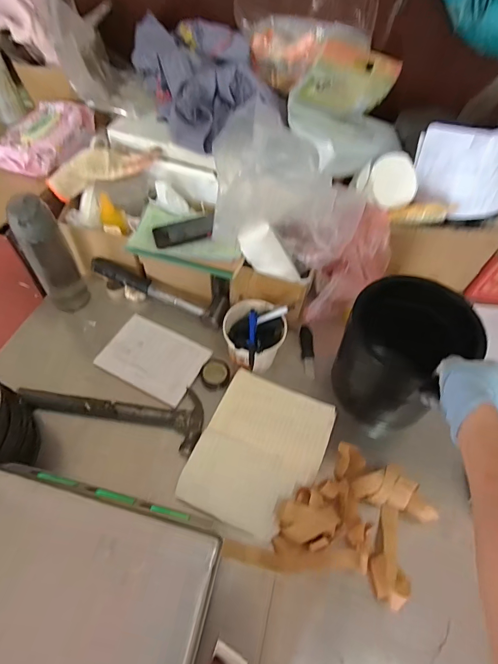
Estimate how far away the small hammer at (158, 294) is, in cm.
75.6
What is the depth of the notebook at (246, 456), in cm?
62.0
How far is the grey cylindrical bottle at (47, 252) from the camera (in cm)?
68.8
